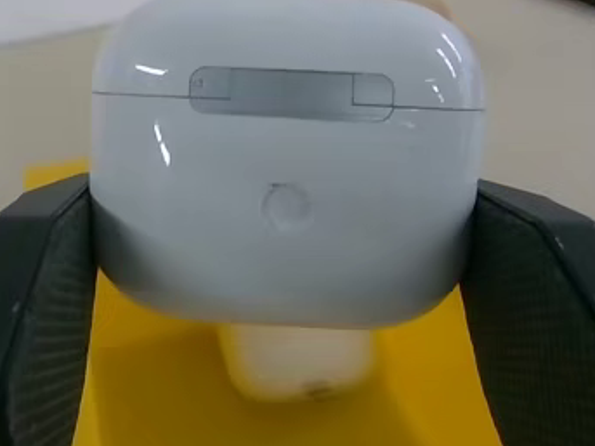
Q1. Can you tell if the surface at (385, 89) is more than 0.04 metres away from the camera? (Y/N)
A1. Y

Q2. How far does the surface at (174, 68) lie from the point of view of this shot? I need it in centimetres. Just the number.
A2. 8.6

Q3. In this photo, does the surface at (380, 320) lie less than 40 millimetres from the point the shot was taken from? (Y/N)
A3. N

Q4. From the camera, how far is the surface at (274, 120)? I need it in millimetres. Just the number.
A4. 87

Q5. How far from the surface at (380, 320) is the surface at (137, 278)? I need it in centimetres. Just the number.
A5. 3.3

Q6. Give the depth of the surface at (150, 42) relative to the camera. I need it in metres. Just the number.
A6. 0.086

